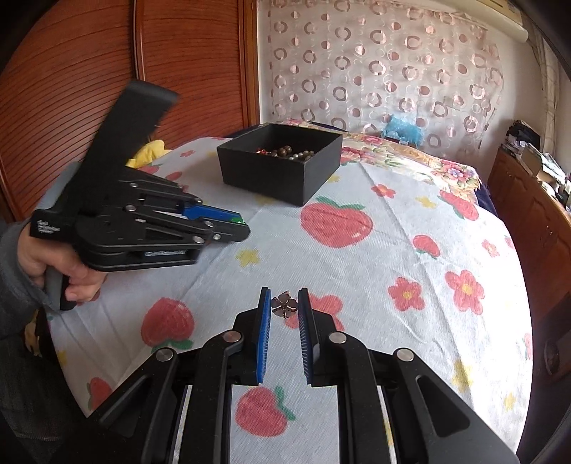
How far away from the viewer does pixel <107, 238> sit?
around 8.9cm
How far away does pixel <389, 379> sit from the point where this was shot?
around 6.2cm
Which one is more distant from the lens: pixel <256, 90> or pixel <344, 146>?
pixel <256, 90>
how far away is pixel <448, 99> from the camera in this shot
around 118.9cm
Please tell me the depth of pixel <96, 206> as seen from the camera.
around 9.0cm
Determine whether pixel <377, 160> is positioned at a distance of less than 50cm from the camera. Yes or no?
no
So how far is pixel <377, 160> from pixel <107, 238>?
around 118.6cm
